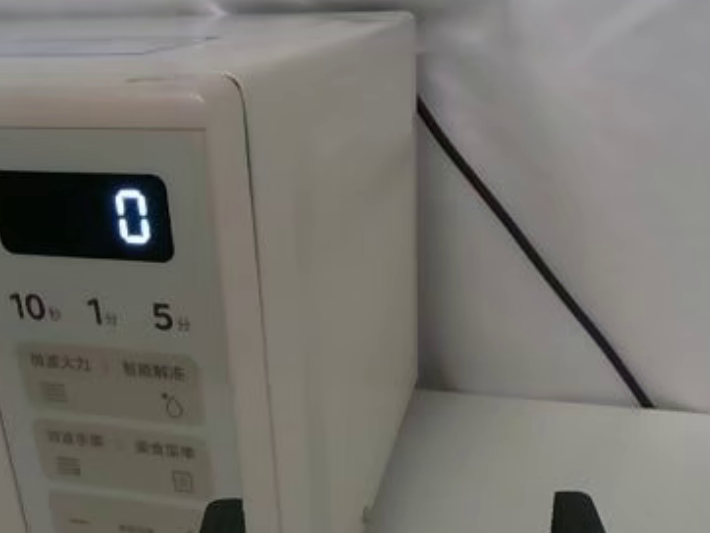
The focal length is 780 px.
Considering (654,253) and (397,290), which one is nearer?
(397,290)

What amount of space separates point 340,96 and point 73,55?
96 mm

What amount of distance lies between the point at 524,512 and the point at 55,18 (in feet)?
1.39

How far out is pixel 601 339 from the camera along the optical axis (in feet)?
1.66

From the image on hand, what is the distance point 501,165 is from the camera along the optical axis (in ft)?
1.56

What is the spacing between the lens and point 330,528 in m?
0.32

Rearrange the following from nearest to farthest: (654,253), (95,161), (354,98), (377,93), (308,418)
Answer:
(95,161)
(308,418)
(354,98)
(377,93)
(654,253)

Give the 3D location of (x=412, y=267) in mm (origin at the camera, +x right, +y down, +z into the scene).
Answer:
(37, 1, 492)

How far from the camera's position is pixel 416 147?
48.2 cm

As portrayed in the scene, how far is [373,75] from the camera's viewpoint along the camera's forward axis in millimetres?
348

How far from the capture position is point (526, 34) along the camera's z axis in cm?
43.8

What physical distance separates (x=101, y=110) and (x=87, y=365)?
0.07 metres

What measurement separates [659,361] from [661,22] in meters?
0.21

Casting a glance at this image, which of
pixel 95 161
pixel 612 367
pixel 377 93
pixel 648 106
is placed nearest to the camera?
pixel 95 161

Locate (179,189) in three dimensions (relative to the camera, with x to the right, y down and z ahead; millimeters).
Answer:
(-44, -20, 196)

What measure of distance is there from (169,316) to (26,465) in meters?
0.08

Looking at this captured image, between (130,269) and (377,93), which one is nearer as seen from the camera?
(130,269)

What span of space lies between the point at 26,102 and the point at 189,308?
0.220 ft

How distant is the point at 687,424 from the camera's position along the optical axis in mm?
495

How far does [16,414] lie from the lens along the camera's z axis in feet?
0.78

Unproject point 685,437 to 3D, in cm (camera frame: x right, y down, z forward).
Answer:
(20.7, 10.8, 48.2)

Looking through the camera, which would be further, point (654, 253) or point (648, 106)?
point (654, 253)

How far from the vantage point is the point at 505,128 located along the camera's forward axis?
464 millimetres
